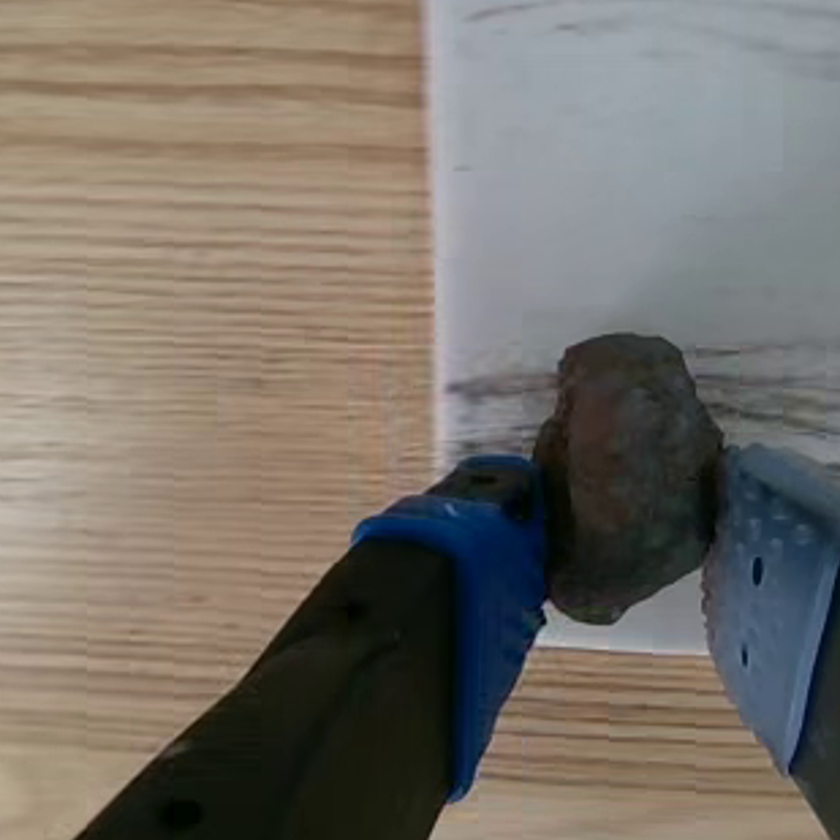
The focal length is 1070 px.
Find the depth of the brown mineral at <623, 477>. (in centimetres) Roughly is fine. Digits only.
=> 12
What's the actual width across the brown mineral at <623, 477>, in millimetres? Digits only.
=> 21
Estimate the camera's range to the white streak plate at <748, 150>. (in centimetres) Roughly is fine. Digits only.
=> 10
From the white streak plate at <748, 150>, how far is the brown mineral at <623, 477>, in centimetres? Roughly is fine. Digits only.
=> 4
